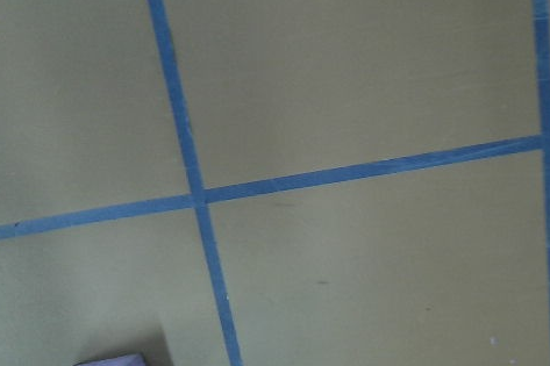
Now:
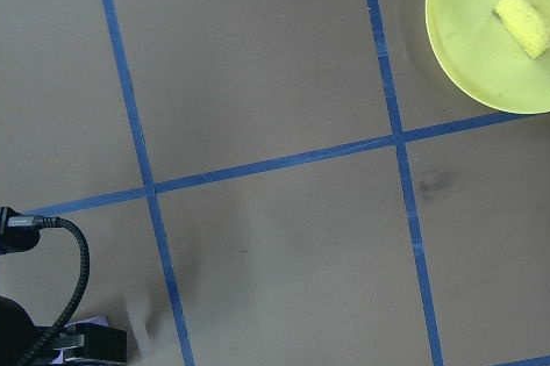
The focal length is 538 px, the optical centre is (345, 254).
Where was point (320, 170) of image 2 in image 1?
[433, 180]
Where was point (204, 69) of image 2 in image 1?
[276, 29]
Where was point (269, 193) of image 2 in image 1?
[361, 208]
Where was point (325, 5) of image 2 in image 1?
out of view
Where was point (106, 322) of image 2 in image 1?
[142, 362]
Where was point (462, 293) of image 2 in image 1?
out of view
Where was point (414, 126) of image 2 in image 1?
out of view
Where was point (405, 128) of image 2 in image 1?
out of view
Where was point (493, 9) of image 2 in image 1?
out of view
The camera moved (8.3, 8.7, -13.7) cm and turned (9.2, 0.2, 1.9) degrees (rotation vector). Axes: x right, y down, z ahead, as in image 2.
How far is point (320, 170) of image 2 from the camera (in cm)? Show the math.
Match in image 1: (433, 180)
Lens distortion: small
Corrected for the turn = (433, 180) rotated by (-9.2, -0.2, -1.9) degrees = (429, 264)
Disparity in x = 429 - 320 = 109 px
Pixels from centre = 429 - 345 = 84 px
Depth = (focal length * move right - pixels from centre * move ahead) / disparity = (538 * 8.3 - 84 * (-13.7)) / 109 = (4465.4 - (-1150.8)) / 109 = 5616.2 / 109 = 51.5 cm
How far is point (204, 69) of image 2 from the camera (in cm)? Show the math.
Match in image 1: (276, 29)
Lens distortion: small
Corrected for the turn = (276, 29) rotated by (-9.2, -0.2, -1.9) degrees = (272, 127)
Disparity in x = 272 - 204 = 68 px
Pixels from centre = 272 - 345 = -73 px
Depth = (focal length * move right - pixels from centre * move ahead) / disparity = (538 * 8.3 - (-73) * (-13.7)) / 68 = (4465.4 - 1000.1) / 68 = 3465.3 / 68 = 51.0 cm
